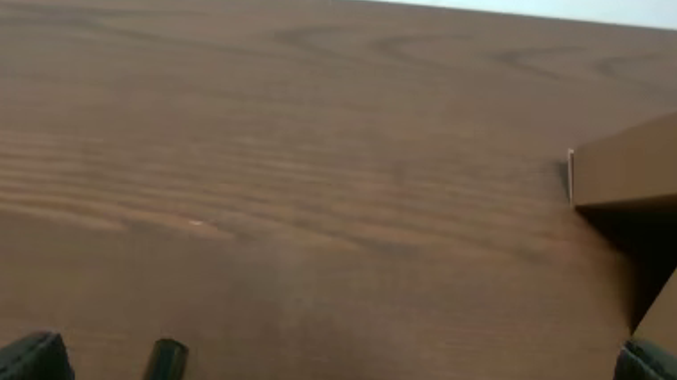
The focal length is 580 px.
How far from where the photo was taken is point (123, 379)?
259 millimetres

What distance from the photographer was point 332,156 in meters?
0.390

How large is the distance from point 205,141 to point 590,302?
10.07 inches

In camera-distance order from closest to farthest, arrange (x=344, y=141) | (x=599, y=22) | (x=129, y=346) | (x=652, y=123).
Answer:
(x=129, y=346)
(x=652, y=123)
(x=344, y=141)
(x=599, y=22)

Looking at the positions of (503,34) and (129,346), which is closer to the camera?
(129,346)

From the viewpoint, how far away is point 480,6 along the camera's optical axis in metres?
0.576

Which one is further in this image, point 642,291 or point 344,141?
point 344,141

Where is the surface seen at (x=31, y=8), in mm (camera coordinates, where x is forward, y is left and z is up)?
(513, 279, 165)

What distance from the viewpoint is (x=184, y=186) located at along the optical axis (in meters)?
0.357

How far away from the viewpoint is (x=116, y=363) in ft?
0.869

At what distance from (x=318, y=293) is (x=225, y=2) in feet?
1.173

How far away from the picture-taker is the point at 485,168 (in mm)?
394

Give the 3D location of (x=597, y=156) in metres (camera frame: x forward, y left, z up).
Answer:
(0.344, -0.155, 0.020)

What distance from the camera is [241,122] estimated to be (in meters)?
0.411

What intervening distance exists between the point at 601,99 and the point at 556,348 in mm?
266

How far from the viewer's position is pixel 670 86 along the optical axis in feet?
1.652

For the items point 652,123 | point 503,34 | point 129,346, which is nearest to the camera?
point 129,346

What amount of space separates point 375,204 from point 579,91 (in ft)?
0.776

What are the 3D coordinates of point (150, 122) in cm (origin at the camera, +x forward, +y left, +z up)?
(40.2, 13.2, 4.8)

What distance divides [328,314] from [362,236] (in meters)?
0.059

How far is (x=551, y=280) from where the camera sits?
324 millimetres

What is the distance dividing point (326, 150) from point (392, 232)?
0.084 m

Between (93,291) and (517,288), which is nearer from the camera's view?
(93,291)
